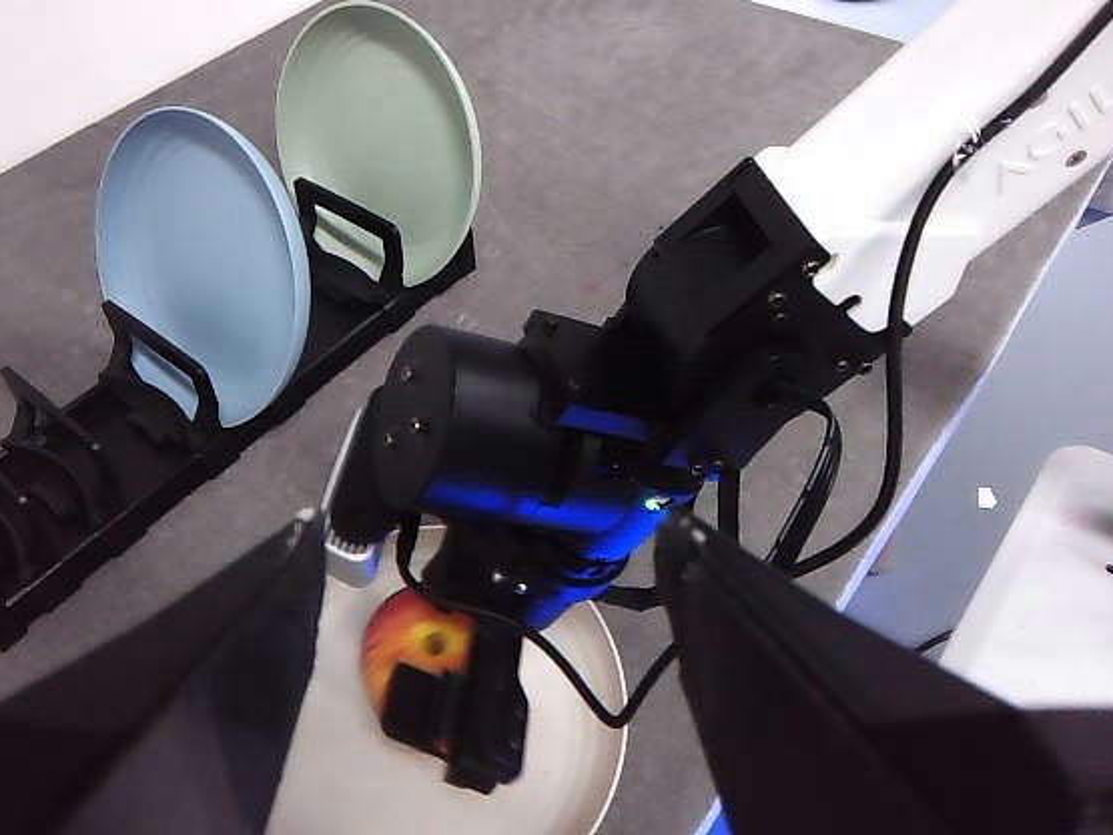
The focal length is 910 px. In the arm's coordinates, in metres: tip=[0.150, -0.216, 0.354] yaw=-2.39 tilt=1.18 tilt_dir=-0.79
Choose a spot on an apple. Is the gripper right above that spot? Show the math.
Apple: at (410, 645)
Going straight down, the gripper lands: below the picture
Error right in the picture ≈ -0.062 m
Error up in the picture ≈ 0.158 m
Picture right, in the arm's axes = (cos(yaw), sin(yaw)) = (cos(-2.39), sin(-2.39)) = (-0.731, -0.683)
Picture up, in the arm's axes = (-sin(yaw), cos(yaw)) = (0.683, -0.731)
Move = error right × picture right + error up × picture up = -0.062 × (-0.731, -0.683) + 0.158 × (0.683, -0.731) = (0.153, -0.073) m
Target = tip + move = (0.150, -0.216) + (0.153, -0.073) = (0.303, -0.289) m
Length of the move = √(0.153² + (-0.073)²) = 0.170 m
Lined up (within 0.02 m)? 0.170 ≥ 0.02, so no
